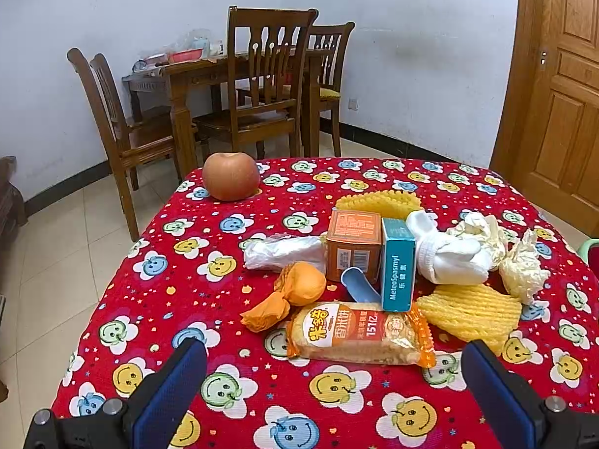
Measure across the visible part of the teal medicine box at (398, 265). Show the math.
True size ≈ 2.1 cm
Opposite edges: (381, 265), (414, 265)
Apparent size = 414 - 381 = 33 px
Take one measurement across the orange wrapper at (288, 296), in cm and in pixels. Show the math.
True size ≈ 6.2 cm
Opposite edges: (256, 331), (315, 268)
Apparent size = √((315 - 256)² + (331 - 268)²) = 86 px
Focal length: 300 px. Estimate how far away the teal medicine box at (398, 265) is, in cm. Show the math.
Distance = focal length · true size / apparent size = 300 · 2.1 / 33 = 19.1 cm
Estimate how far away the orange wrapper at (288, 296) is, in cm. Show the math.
Distance = focal length · true size / apparent size = 300 · 6.2 / 86 = 21.6 cm
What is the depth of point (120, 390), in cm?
15.7
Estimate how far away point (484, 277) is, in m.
0.206
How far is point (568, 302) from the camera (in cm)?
24.3
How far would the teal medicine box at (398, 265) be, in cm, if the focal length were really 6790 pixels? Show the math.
Distance = focal length · true size / apparent size = 6790 · 2.1 / 33 = 432.1 cm
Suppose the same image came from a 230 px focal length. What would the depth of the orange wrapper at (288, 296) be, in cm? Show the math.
Distance = focal length · true size / apparent size = 230 · 6.2 / 86 = 16.6 cm
